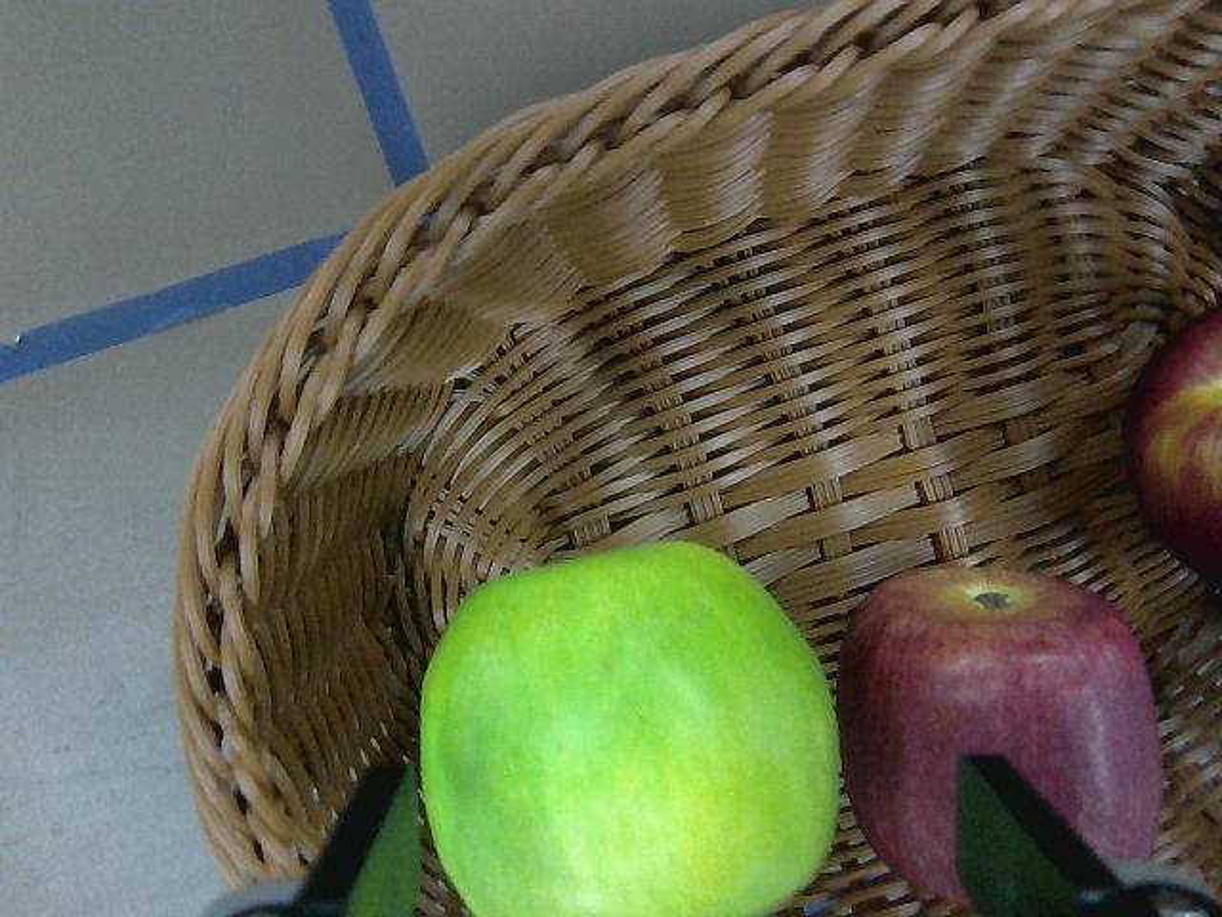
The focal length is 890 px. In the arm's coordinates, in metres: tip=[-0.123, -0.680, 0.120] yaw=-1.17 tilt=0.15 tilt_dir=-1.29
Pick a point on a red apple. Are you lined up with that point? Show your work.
Red apple: pixel (965, 660)
Spot straight below the gripper: (610, 621)
Offset right in the image ≈ 0.073 m
Offset up in the image ≈ 0.005 m, after correcting for the viewing angle (in raw pixels, the point is below the landing spot)
Image right, in the arm's axes = (cos(yaw), sin(yaw)) = (cos(-1.17), sin(-1.17)) = (0.390, -0.921)
Image up, in the arm's axes = (-sin(yaw), cos(yaw)) = (0.921, 0.390)
Move = offset right * image right + offset up * image up = 0.073 * (0.390, -0.921) + 0.005 * (0.921, 0.390) = (0.033, -0.065) m
New position = tip + move = (-0.123, -0.680) + (0.033, -0.065) = (-0.090, -0.745) m
Length of the move = sqrt(0.033^2 + (-0.065)^2) = 0.073 m
Lined up (within 0.02 m)? 0.073 >= 0.02, so no
